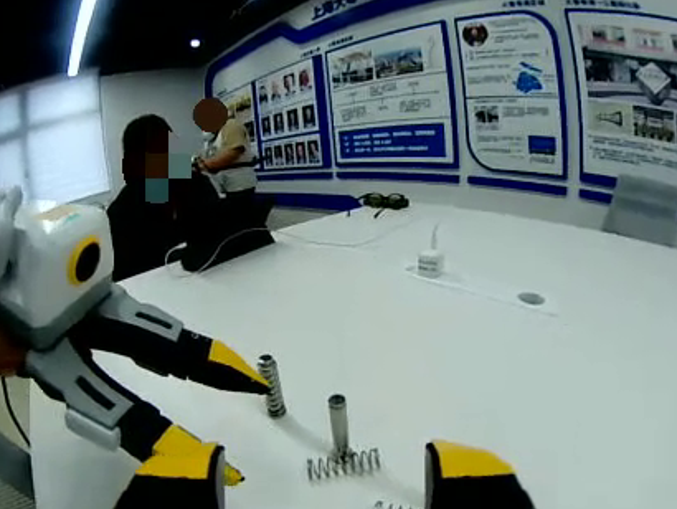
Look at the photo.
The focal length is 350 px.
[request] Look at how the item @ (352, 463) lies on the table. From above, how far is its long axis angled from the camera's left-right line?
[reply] Roughly 8°.
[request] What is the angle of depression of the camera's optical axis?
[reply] Roughly 17°.
